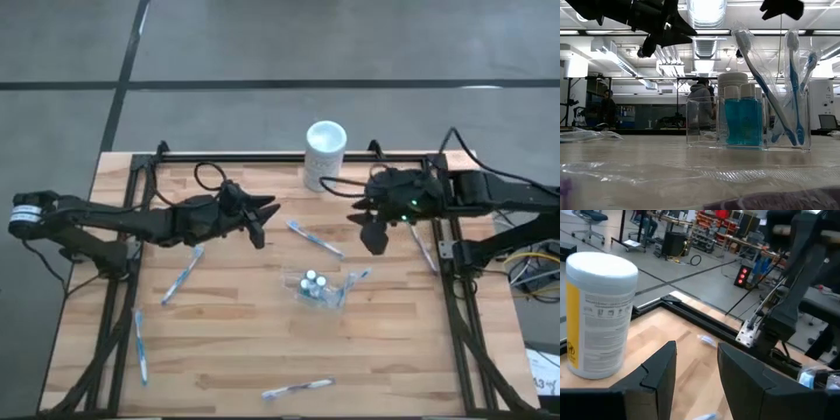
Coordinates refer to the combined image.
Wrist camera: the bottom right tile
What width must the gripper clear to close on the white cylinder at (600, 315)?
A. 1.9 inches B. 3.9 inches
B

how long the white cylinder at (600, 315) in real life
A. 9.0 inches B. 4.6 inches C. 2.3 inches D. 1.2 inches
A

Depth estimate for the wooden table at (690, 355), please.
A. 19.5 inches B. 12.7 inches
A

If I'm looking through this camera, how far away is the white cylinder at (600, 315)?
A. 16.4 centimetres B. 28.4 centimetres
B

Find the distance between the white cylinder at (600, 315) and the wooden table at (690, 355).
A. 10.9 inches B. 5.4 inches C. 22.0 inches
A

